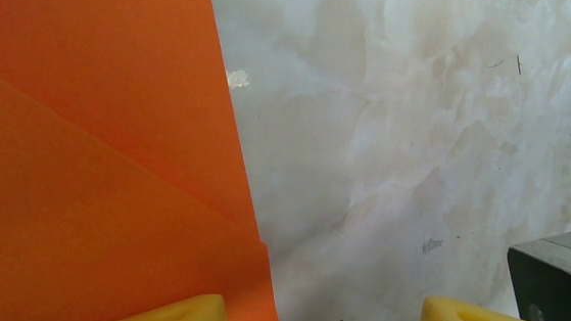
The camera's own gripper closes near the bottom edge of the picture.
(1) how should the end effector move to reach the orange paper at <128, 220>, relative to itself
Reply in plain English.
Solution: 0.04 m left, 0.03 m up and 0.01 m back from the fingertips.
